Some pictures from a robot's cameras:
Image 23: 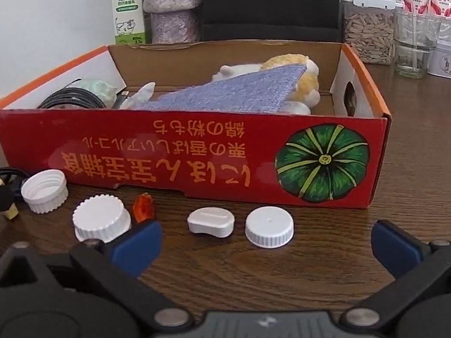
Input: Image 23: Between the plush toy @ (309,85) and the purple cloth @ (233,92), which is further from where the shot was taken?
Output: the plush toy
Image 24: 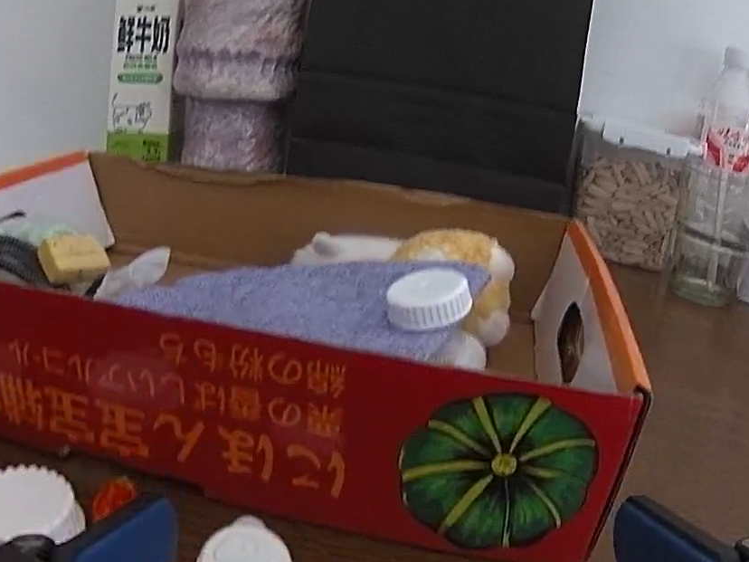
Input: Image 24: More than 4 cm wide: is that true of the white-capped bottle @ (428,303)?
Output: no
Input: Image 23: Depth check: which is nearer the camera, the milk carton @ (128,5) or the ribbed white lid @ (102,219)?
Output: the ribbed white lid
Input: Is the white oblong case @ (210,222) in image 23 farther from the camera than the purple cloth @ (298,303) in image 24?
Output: no
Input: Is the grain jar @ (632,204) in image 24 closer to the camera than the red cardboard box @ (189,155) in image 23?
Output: no
